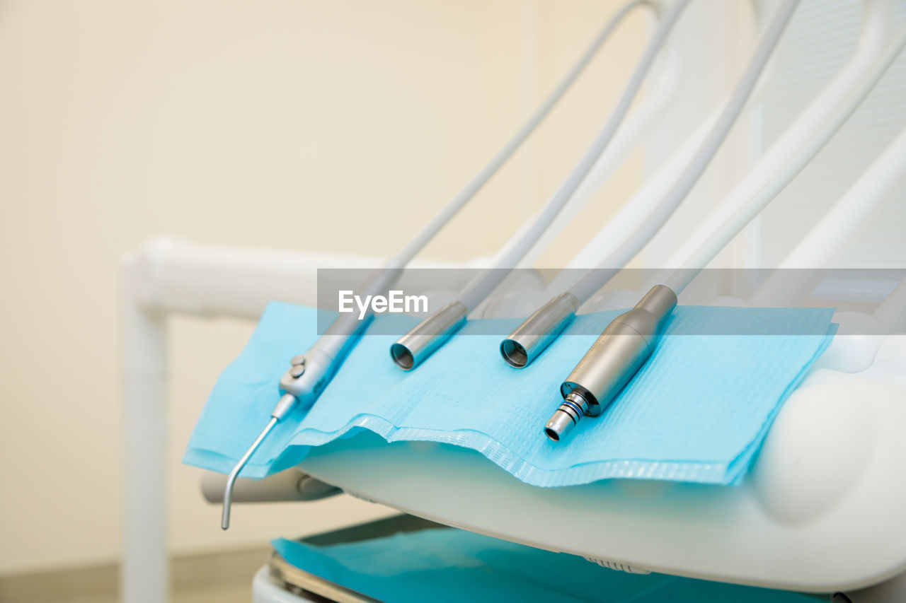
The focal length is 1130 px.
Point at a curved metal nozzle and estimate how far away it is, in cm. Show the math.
Location: (238, 470)
Endpoints: (220, 526), (287, 394)
Apparent size = sqrt((287 - 220)**2 + (526 - 394)**2) = 148 px
Physical size ~ 7.7 cm
Distance = focal length * physical size / apparent size = 1130 * 7.7 / 148 = 58.8 cm
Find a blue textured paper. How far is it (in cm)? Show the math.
Location: (514, 407)
Endpoints: (202, 412), (795, 384)
Apparent size = sqrt((795 - 202)**2 + (412 - 384)**2) = 594 px
Physical size ~ 27.1 cm
Distance = focal length * physical size / apparent size = 1130 * 27.1 / 594 = 51.6 cm
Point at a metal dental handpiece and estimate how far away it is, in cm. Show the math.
Location: (611, 361)
Endpoints: (550, 437), (669, 290)
Apparent size = sqrt((669 - 550)**2 + (437 - 290)**2) = 189 px
Physical size ~ 8.4 cm
Distance = focal length * physical size / apparent size = 1130 * 8.4 / 189 = 50.2 cm
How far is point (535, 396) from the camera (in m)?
0.52
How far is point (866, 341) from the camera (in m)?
0.52
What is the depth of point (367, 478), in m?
0.58
